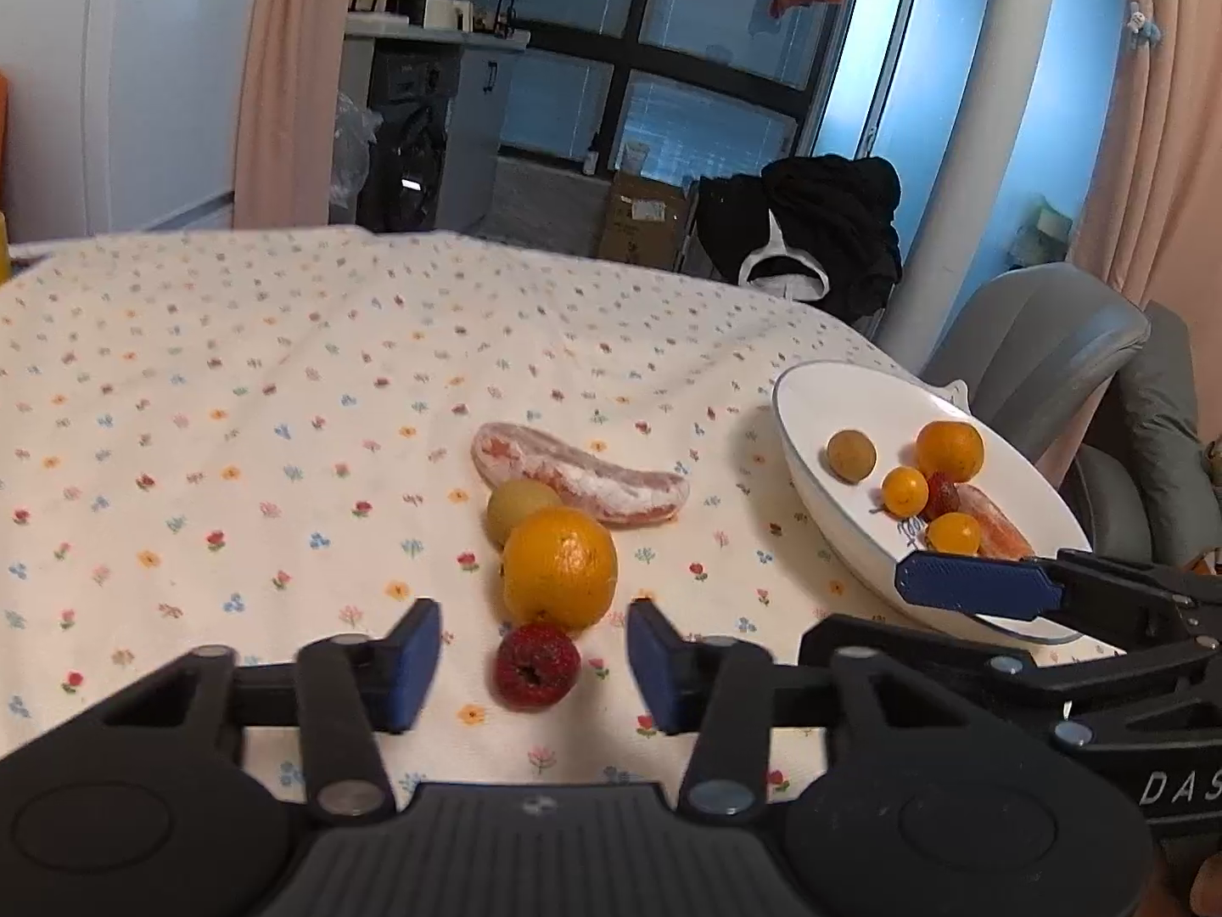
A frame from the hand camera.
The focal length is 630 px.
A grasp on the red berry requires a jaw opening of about 2.4 centimeters.
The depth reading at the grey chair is 81.3 centimeters.
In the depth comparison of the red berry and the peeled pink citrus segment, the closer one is the red berry.
